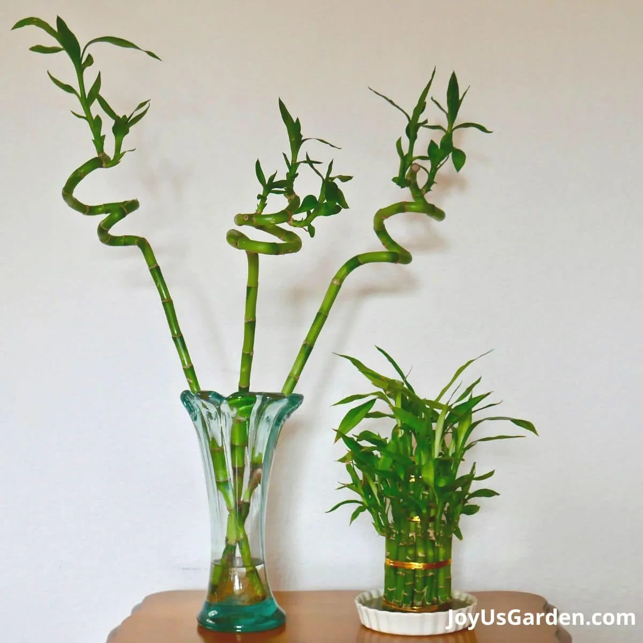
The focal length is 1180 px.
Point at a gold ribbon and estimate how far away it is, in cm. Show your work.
Pixel: (416, 565)
Opposite edges: (383, 563), (450, 563)
Size in pixels = 450 − 383 = 67 px
Actual size ≈ 7.2 cm
Distance = focal length × actual size ÷ size in pixels = 1180 × 7.2 ÷ 67 = 126.8 cm
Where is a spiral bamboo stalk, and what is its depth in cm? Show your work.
Pixel: (139, 243)
Opposite edges: (81, 166), (197, 389)
Size in pixels = √((197 − 81)² + (389 − 166)²) = 251 px
Actual size ≈ 29.0 cm
Distance = focal length × actual size ÷ size in pixels = 1180 × 29.0 ÷ 251 = 136.3 cm
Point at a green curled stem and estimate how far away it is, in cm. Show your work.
Pixel: (363, 260)
Opposite edges: (282, 391), (418, 166)
Size in pixels = √((418 − 282)² + (391 − 166)²) = 263 px
Actual size ≈ 31.0 cm
Distance = focal length × actual size ÷ size in pixels = 1180 × 31.0 ÷ 263 = 139.1 cm
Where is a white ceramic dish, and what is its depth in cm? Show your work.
Pixel: (412, 618)
Opposite edges: (360, 615), (468, 618)
Size in pixels = √((468 − 360)² + (618 − 615)²) = 108 px
Actual size ≈ 11.7 cm
Distance = focal length × actual size ÷ size in pixels = 1180 × 11.7 ÷ 108 = 127.8 cm
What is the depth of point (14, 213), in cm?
153.5
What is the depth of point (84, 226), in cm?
153.5
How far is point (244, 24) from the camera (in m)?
1.555
